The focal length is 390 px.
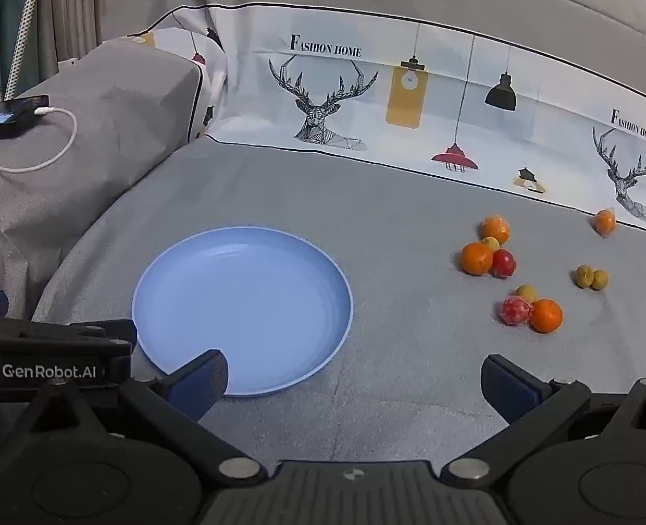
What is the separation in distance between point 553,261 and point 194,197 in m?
0.478

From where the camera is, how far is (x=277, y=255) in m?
0.400

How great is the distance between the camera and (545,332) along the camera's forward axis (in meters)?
0.354

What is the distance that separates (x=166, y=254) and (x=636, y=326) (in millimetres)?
547

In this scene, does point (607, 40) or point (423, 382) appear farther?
point (607, 40)

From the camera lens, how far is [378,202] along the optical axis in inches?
20.09

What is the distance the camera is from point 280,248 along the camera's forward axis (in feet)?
1.320

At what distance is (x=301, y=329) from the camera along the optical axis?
33.9cm

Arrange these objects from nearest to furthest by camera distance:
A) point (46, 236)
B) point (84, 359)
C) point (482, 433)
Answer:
point (84, 359) < point (482, 433) < point (46, 236)

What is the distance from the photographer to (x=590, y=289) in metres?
0.409

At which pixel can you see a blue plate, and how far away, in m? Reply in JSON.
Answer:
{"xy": [242, 307], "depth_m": 0.353}

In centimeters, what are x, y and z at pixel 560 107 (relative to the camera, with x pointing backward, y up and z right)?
(-56.9, 28.5, 42.3)

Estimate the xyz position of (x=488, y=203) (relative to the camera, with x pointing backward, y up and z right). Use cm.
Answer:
(-53.4, 8.8, 24.3)

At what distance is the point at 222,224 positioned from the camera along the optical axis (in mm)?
449

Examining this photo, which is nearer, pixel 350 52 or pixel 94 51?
pixel 94 51

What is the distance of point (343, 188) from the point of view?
1.727ft

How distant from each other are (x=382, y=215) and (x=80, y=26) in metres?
0.893

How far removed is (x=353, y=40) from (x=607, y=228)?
524 millimetres
